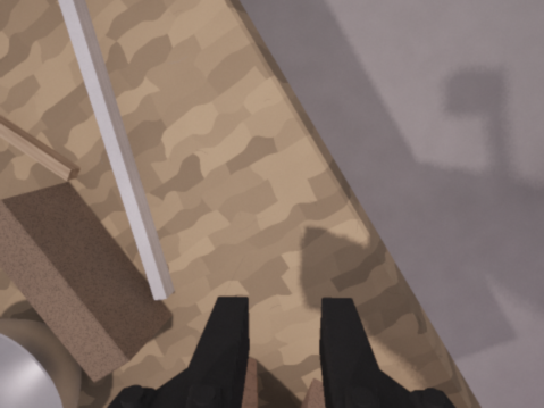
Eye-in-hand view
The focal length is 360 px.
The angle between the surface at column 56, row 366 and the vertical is 17°.
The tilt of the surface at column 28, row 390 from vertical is 40°.
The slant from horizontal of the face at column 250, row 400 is 90°.
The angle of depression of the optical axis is 68°.
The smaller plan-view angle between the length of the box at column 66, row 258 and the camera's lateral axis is 52°.
